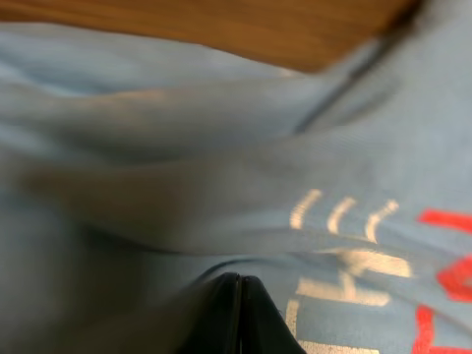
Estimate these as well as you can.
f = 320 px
With the gripper as reference, the cloth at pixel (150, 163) sits to the left.
On the wrist cam picture, the cloth is away from where the fingers aim, vertically, by 2.7 cm up.
In the pointing direction, the distance still to close between the jaws and the cloth is 3.2 cm.
